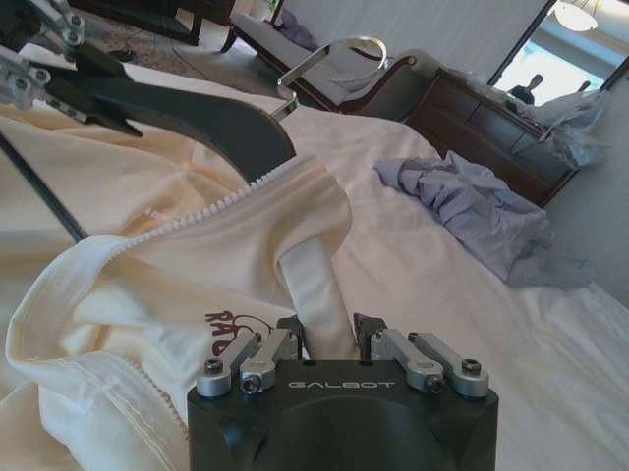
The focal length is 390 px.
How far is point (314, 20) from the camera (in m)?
3.850
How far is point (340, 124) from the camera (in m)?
1.087
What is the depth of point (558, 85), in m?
2.723
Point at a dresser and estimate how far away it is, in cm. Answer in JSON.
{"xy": [462, 122], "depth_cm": 271.0}
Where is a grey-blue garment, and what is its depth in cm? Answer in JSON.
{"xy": [505, 231], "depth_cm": 84.2}
